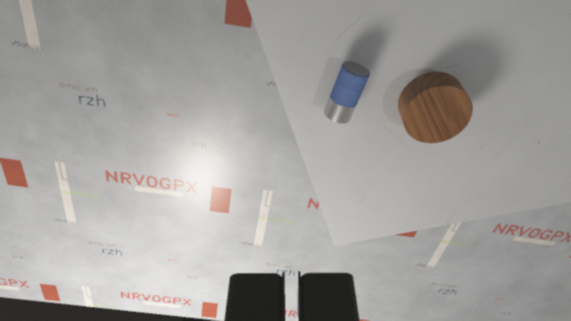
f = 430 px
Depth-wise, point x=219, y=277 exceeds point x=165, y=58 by 7.8 inches.
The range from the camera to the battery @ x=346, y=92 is 14.6 inches.
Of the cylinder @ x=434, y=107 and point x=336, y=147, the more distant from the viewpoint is point x=336, y=147.
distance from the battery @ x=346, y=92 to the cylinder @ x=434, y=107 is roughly 3.2 inches
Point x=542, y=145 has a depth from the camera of 17.1 inches.
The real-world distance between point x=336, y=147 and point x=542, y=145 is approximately 8.3 inches.
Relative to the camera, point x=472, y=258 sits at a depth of 21.5 inches.
